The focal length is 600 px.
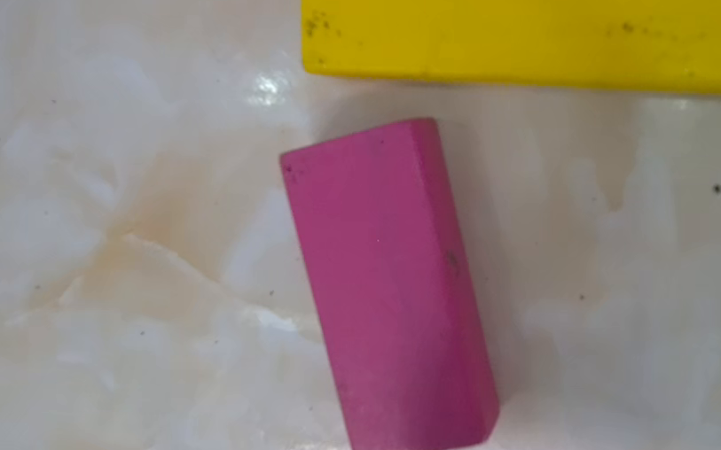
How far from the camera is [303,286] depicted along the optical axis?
14.2 centimetres

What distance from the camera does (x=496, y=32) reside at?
10.3 centimetres

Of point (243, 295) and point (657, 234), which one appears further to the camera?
point (243, 295)

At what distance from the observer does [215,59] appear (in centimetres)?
14.4

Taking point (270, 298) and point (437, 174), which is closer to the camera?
point (437, 174)

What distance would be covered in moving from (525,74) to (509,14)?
0.010 m

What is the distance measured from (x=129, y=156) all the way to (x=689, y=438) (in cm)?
13.9

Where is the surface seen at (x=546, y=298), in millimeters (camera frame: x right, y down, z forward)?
(39, 14, 120)

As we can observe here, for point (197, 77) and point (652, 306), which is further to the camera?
point (197, 77)

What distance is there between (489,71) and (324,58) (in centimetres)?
3.2

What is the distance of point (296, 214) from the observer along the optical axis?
0.404 feet

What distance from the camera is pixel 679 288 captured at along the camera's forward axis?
0.354 feet

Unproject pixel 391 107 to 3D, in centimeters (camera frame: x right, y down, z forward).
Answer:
(0.8, -2.3, 13.0)

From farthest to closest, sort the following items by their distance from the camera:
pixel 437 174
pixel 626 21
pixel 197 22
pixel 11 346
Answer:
pixel 11 346 → pixel 197 22 → pixel 437 174 → pixel 626 21

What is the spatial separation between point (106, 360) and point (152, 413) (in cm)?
1.7

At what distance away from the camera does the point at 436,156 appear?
4.69 inches

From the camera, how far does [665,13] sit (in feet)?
0.299

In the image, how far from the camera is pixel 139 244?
0.158 meters

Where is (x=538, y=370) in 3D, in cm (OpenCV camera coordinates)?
(3.8, 2.9, 12.2)

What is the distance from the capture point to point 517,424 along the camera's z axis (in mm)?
125

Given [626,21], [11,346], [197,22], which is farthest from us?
[11,346]

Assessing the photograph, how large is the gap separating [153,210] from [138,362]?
0.118 feet

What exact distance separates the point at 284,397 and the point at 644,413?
8.3 centimetres
